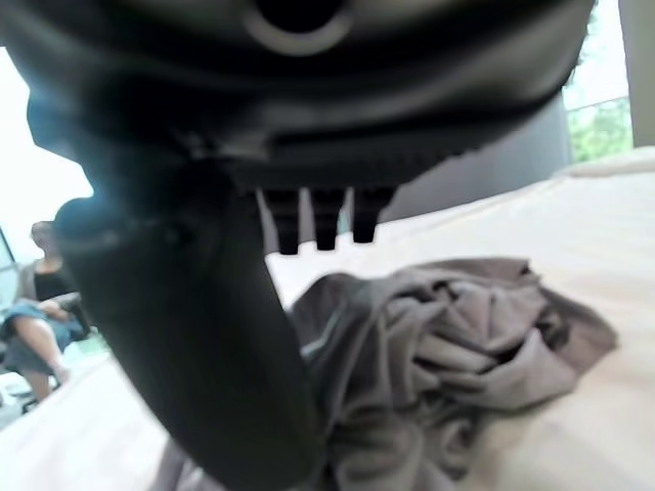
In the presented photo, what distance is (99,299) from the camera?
2.62 inches

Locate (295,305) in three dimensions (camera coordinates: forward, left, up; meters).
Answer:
(0.161, 0.015, -0.026)

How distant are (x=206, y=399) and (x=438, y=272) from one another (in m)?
0.106

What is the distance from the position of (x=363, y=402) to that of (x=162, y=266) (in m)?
0.075

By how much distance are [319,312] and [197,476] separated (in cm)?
8.5

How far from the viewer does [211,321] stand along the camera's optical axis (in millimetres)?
72

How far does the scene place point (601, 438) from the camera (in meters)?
0.114

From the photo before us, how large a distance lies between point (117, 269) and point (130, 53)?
0.131 ft

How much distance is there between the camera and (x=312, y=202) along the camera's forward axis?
98mm

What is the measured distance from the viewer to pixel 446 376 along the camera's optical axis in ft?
0.359

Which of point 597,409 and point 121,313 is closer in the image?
point 121,313

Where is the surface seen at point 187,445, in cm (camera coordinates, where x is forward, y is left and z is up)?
(8.2, 3.6, -5.0)

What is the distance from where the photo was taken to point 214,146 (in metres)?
0.061

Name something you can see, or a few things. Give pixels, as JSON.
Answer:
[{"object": "seated person", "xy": [41, 276]}, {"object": "grey garment", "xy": [460, 338]}]

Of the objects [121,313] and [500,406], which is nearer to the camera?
[121,313]

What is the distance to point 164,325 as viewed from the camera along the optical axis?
0.070 m

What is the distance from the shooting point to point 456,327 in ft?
0.379

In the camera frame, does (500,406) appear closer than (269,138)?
No
